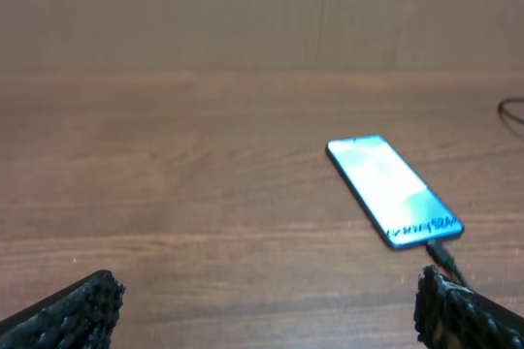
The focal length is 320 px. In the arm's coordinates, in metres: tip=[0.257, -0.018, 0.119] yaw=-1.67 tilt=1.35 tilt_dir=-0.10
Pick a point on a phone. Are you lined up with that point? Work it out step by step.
Phone: at (411, 217)
Where the gripper would land if lowered straight down: below the picture
Gap right in the picture ≈ 0.134 m
Gap up in the picture ≈ 0.149 m
Picture right, in the arm's axes = (cos(yaw), sin(yaw)) = (cos(-1.67), sin(-1.67)) = (-0.099, -0.995)
Picture up, in the arm's axes = (-sin(yaw), cos(yaw)) = (0.995, -0.099)
Move = gap right * picture right + gap up * picture up = 0.134 * (-0.099, -0.995) + 0.149 * (0.995, -0.099) = (0.135, -0.148) m
Goal = tip + move = (0.257, -0.018) + (0.135, -0.148) = (0.392, -0.166) m
Length of the move = sqrt(0.135^2 + (-0.148)^2) = 0.200 m
Lined up (within 0.02 m)? 0.200 >= 0.02, so no
